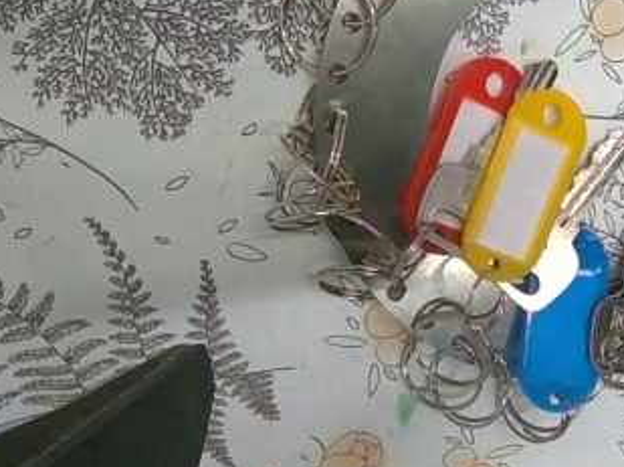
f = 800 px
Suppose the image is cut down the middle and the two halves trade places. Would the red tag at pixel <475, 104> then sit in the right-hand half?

no

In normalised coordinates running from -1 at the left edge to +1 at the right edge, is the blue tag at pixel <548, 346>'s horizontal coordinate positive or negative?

positive

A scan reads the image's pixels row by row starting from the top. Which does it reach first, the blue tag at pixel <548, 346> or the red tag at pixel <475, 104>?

the red tag

